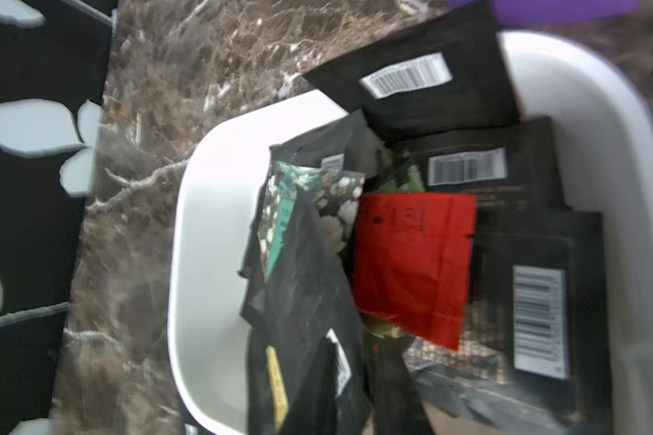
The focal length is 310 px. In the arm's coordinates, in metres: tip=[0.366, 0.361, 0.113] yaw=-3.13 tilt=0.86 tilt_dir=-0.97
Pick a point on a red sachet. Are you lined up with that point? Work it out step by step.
Red sachet: at (409, 284)
Spot straight below the gripper: (353, 348)
Gap right in the picture ≈ 0.002 m
Gap up in the picture ≈ 0.015 m
Picture right, in the arm's axes = (cos(yaw), sin(yaw)) = (cos(-3.13), sin(-3.13)) = (-1.000, -0.012)
Picture up, in the arm's axes = (-sin(yaw), cos(yaw)) = (0.012, -1.000)
Move = gap right * picture right + gap up * picture up = 0.002 * (-1.000, -0.012) + 0.015 * (0.012, -1.000) = (-0.002, -0.015) m
Target = tip + move = (0.366, 0.361) + (-0.002, -0.015) = (0.364, 0.346) m
Length of the move = sqrt((-0.002)^2 + (-0.015)^2) = 0.015 m
Lined up (within 0.02 m)? 0.015 < 0.02, so yes
